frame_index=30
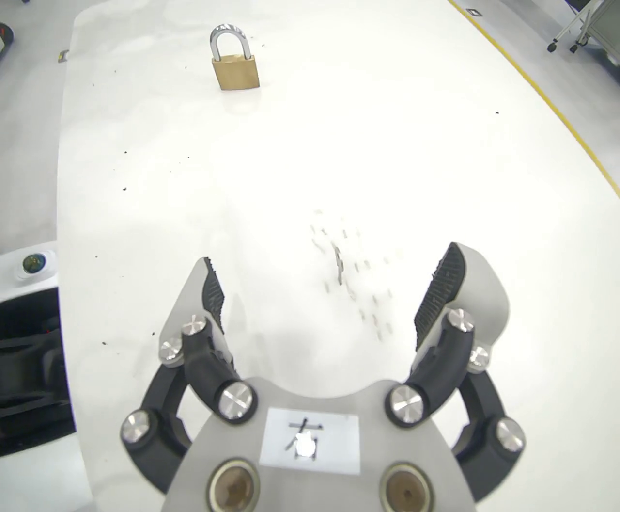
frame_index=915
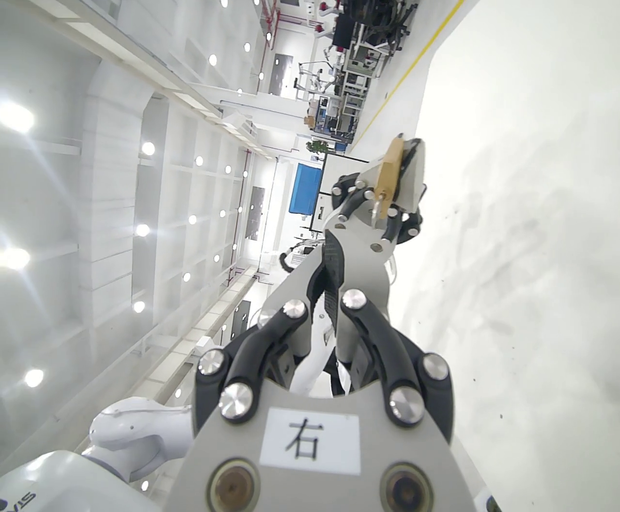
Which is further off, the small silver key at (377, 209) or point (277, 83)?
Point (277, 83).
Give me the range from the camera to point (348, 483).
2 inches.
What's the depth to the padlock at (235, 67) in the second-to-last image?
9 inches.
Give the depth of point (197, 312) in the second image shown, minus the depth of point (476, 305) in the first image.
203 inches.
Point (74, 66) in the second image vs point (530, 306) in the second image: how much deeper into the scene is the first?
85 inches.
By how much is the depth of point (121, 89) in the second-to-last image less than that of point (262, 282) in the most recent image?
226 inches.
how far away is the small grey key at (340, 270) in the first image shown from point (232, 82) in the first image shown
9 inches.
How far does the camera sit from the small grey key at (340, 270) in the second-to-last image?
8 inches.
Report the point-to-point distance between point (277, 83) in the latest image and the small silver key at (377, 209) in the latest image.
271 inches.
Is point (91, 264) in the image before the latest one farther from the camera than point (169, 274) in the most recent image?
No.
